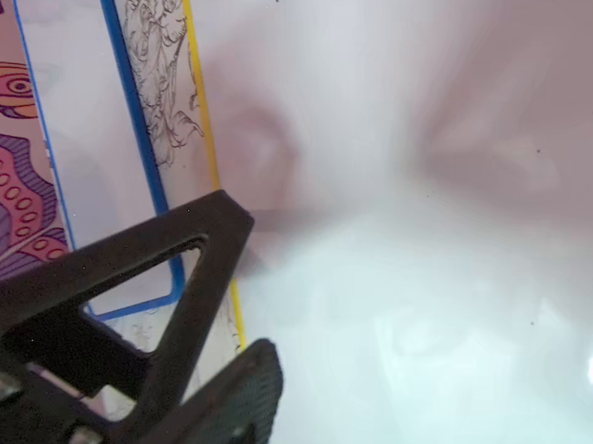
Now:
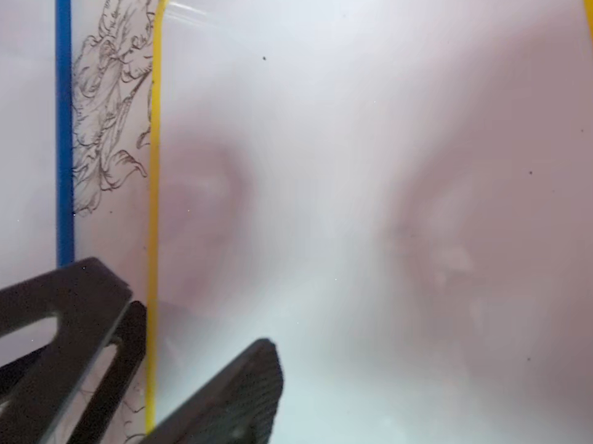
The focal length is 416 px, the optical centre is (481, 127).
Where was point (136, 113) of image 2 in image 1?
[182, 75]
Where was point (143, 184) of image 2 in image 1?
[202, 143]
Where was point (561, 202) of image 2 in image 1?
[578, 177]
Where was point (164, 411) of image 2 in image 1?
[258, 331]
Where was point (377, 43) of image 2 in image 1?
[380, 2]
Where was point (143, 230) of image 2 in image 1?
[211, 184]
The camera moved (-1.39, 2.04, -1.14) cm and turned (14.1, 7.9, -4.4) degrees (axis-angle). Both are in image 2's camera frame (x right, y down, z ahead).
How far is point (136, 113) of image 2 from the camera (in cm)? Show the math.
Same point in image 1: (182, 75)
Lens distortion: small
Corrected for the turn = (182, 75) rotated by (-14.1, -7.9, 4.4) degrees = (89, 150)
Parallax in x = 89 - 136 = -47 px
Pixels from centre = 89 - 481 = -392 px
Depth = (focal length * move right - pixels from centre * move ahead) / parallax = (416 * (-1.39) - (-392) * (-1.14)) / (-47) = (-578.24 - 446.88) / (-47) = -1025.12 / (-47) = 21.8 cm
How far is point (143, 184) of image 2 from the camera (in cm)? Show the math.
Same point in image 1: (202, 143)
Lens distortion: small
Corrected for the turn = (202, 143) rotated by (-14.1, -7.9, 4.4) degrees = (92, 229)
Parallax in x = 92 - 143 = -51 px
Pixels from centre = 92 - 481 = -389 px
Depth = (focal length * move right - pixels from centre * move ahead) / parallax = (416 * (-1.39) - (-389) * (-1.14)) / (-51) = (-578.24 - 443.46) / (-51) = -1021.7 / (-51) = 20.0 cm
